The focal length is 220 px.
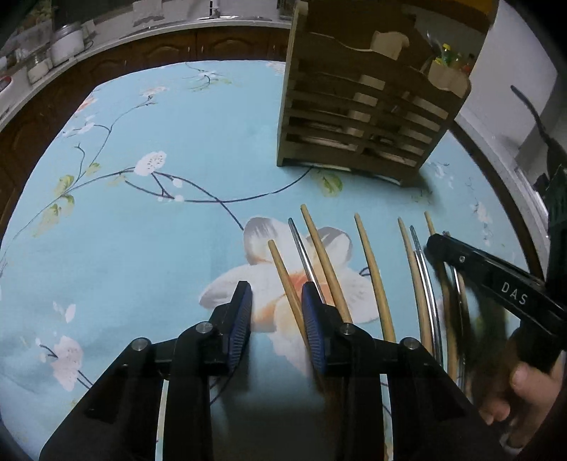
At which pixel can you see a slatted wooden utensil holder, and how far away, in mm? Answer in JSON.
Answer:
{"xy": [358, 117], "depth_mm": 139}

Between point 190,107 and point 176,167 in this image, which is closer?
point 176,167

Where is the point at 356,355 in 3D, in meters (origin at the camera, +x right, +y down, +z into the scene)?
(0.028, 0.041, 0.062)

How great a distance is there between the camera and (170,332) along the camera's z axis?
106mm

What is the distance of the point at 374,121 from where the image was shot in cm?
14.0

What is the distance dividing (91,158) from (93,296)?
0.518ft

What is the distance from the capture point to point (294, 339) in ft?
0.376

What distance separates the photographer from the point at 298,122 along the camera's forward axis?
0.149 m

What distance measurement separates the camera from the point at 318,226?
6.15 inches

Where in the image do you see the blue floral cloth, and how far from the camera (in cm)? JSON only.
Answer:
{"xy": [142, 231], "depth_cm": 13.6}

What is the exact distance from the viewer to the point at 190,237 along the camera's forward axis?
0.139m

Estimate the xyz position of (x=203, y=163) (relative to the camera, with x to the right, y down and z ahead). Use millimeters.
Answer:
(-60, -59, 174)

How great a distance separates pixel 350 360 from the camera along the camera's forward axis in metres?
0.061

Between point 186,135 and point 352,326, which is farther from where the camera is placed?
point 186,135

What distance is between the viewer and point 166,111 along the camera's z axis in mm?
217

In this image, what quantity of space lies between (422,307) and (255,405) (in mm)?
134

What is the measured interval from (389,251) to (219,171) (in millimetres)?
152

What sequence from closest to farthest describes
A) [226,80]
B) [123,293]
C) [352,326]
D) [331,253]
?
[352,326], [123,293], [331,253], [226,80]

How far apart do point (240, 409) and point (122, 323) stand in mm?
86
